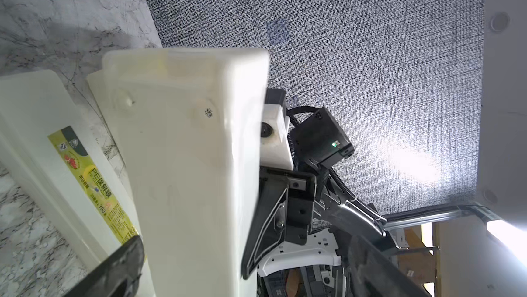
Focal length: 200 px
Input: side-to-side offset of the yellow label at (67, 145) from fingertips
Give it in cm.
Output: 21.9cm left
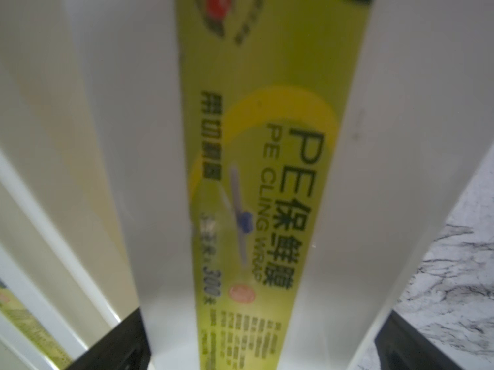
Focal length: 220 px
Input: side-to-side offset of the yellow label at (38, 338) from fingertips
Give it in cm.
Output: 14.3cm left
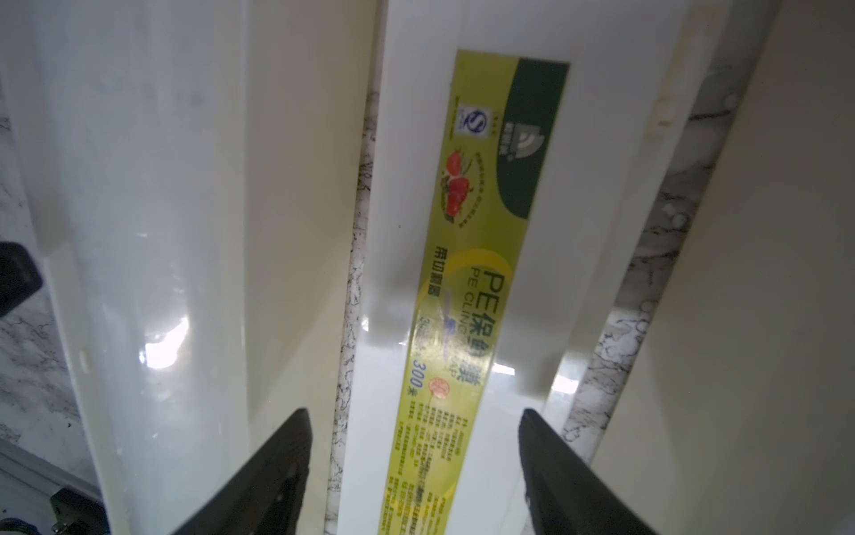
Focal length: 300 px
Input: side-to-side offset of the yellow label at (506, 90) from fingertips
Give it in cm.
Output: 2.4cm right
